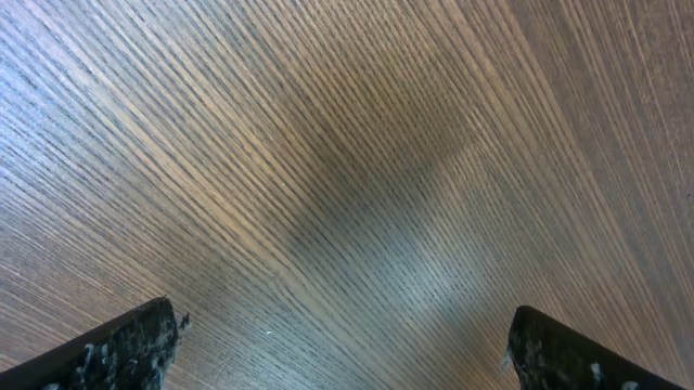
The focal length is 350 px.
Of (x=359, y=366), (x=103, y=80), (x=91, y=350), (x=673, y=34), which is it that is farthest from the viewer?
(x=359, y=366)

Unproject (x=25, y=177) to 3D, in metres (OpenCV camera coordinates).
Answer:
(-0.105, -0.006, 0.114)

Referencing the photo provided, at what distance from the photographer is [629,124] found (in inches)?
5.63

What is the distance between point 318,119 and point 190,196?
53 millimetres

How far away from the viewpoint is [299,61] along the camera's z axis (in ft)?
0.373

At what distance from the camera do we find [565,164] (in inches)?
5.74

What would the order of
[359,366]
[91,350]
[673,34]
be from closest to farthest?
[91,350]
[673,34]
[359,366]

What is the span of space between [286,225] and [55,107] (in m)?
0.082

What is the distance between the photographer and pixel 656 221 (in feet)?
0.550

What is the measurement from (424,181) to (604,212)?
0.300ft

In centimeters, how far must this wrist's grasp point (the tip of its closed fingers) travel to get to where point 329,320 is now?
6.7

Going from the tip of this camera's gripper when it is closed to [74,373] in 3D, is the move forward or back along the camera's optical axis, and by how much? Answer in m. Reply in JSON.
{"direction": "back", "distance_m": 0.034}

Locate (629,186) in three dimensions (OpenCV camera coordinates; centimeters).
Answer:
(12.6, -0.4, 15.6)

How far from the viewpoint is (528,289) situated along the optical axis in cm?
17.2

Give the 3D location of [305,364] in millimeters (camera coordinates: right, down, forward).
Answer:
(-21, 80, 167)

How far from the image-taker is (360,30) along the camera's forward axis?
0.370 feet

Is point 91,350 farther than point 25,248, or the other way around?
point 25,248

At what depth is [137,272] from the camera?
0.134 metres

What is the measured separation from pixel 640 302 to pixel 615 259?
0.134 ft

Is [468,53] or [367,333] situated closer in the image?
[468,53]

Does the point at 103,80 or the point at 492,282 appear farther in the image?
the point at 492,282

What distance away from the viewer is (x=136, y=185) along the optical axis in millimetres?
121

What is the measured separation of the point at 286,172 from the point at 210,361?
0.096 metres

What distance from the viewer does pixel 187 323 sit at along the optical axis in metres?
0.146

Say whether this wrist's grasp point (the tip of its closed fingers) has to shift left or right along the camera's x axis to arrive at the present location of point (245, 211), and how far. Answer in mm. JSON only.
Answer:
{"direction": "left", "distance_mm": 37}

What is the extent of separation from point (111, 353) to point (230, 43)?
8.8 cm

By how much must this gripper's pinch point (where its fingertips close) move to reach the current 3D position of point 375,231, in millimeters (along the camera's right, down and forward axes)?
(12, -19, 48)
